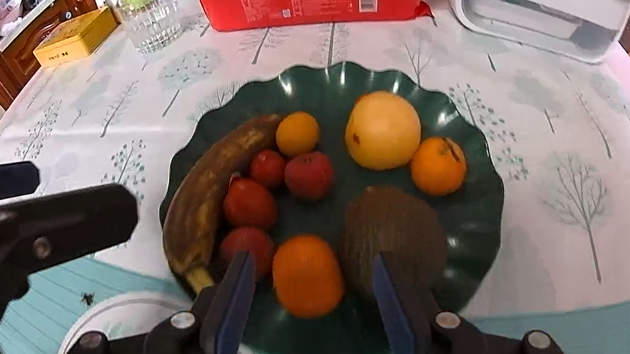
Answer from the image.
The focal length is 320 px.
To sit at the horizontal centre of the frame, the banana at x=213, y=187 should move right.
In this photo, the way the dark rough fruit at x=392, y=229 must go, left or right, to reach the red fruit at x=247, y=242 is left.
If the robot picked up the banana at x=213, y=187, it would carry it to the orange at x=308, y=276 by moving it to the right in the frame.
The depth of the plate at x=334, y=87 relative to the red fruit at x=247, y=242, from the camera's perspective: farther.
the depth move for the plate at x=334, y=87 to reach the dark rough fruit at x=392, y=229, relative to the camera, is closer
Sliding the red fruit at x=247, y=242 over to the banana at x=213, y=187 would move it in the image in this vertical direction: up.
